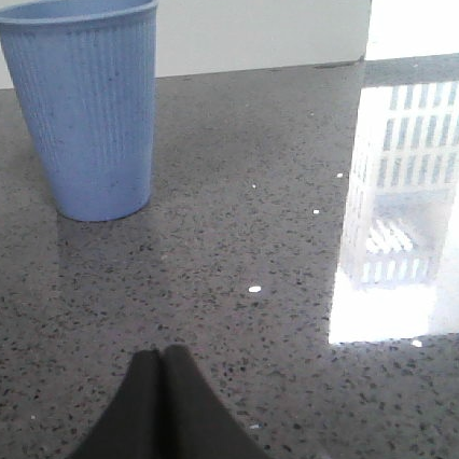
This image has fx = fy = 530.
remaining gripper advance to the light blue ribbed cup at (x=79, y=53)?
around 15.7 centimeters
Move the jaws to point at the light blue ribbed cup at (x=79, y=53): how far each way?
left by 3.7 centimeters and up by 6.8 centimeters
